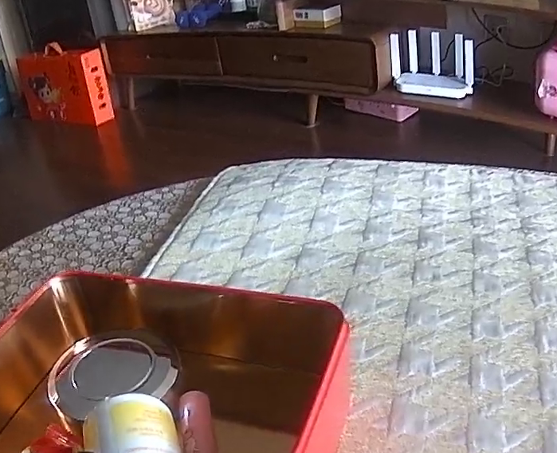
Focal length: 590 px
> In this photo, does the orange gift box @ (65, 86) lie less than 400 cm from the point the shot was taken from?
Yes
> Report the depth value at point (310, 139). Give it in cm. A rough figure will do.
192
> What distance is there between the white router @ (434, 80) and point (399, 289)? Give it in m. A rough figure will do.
1.52
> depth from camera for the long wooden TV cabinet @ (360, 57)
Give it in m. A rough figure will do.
1.76
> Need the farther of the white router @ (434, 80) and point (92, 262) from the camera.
white router @ (434, 80)
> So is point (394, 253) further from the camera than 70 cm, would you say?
No
